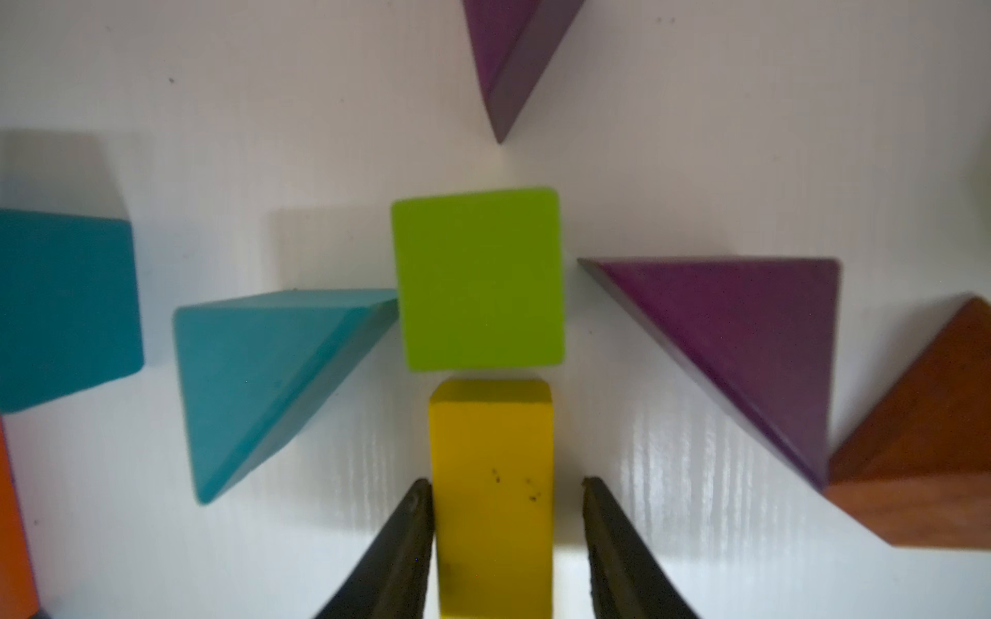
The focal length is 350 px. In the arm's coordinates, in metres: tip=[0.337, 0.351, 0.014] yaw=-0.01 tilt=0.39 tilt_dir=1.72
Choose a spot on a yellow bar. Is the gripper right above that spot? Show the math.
Yellow bar: pixel (492, 444)
Where the gripper would land: (505, 501)
Gap right in the picture ≈ -0.002 m
Gap up in the picture ≈ 0.020 m
Picture right, in the arm's axes = (cos(yaw), sin(yaw)) = (cos(-0.01), sin(-0.01)) = (1.000, -0.010)
Picture up, in the arm's axes = (-sin(yaw), cos(yaw)) = (0.010, 1.000)
Move = gap right * picture right + gap up * picture up = -0.002 * (1.000, -0.010) + 0.020 * (0.010, 1.000) = (-0.002, 0.020) m
Target = tip + move = (0.337, 0.351) + (-0.002, 0.020) = (0.335, 0.371) m
Length of the move = sqrt((-0.002)^2 + 0.020^2) = 0.02010 m
Lined up (within 0.02 m)? 0.02010 >= 0.02, so no
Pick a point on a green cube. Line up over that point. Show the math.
Green cube: pixel (477, 278)
Where the gripper would land: (505, 501)
Gap right in the picture ≈ -0.005 m
Gap up in the picture ≈ 0.057 m
Picture right, in the arm's axes = (cos(yaw), sin(yaw)) = (cos(-0.01), sin(-0.01)) = (1.000, -0.010)
Picture up, in the arm's axes = (-sin(yaw), cos(yaw)) = (0.010, 1.000)
Move = gap right * picture right + gap up * picture up = -0.005 * (1.000, -0.010) + 0.057 * (0.010, 1.000) = (-0.004, 0.057) m
Target = tip + move = (0.337, 0.351) + (-0.004, 0.057) = (0.333, 0.408) m
Length of the move = sqrt((-0.004)^2 + 0.057^2) = 0.057 m
Lined up before the move (within 0.02 m)? 0.057 >= 0.02, so no
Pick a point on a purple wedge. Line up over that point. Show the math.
Purple wedge: pixel (724, 342)
Where the gripper would land: (505, 501)
Gap right in the picture ≈ 0.043 m
Gap up in the picture ≈ 0.046 m
Picture right, in the arm's axes = (cos(yaw), sin(yaw)) = (cos(-0.01), sin(-0.01)) = (1.000, -0.010)
Picture up, in the arm's axes = (-sin(yaw), cos(yaw)) = (0.010, 1.000)
Move = gap right * picture right + gap up * picture up = 0.043 * (1.000, -0.010) + 0.046 * (0.010, 1.000) = (0.043, 0.046) m
Target = tip + move = (0.337, 0.351) + (0.043, 0.046) = (0.380, 0.397) m
Length of the move = sqrt(0.043^2 + 0.046^2) = 0.063 m
Lined up before the move (within 0.02 m)? 0.063 >= 0.02, so no
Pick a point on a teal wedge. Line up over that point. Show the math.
Teal wedge: pixel (269, 375)
Where the gripper would land: (505, 501)
Gap right in the picture ≈ -0.048 m
Gap up in the picture ≈ 0.038 m
Picture right, in the arm's axes = (cos(yaw), sin(yaw)) = (cos(-0.01), sin(-0.01)) = (1.000, -0.010)
Picture up, in the arm's axes = (-sin(yaw), cos(yaw)) = (0.010, 1.000)
Move = gap right * picture right + gap up * picture up = -0.048 * (1.000, -0.010) + 0.038 * (0.010, 1.000) = (-0.048, 0.038) m
Target = tip + move = (0.337, 0.351) + (-0.048, 0.038) = (0.289, 0.389) m
Length of the move = sqrt((-0.048)^2 + 0.038^2) = 0.061 m
Lined up before the move (within 0.02 m)? 0.061 >= 0.02, so no
